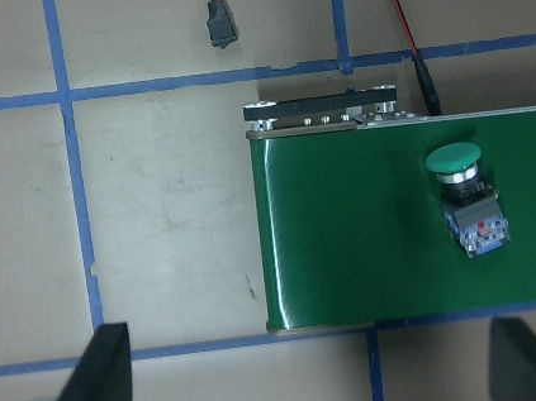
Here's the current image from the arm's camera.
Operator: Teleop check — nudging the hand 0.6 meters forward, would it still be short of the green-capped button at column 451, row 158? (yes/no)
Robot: No
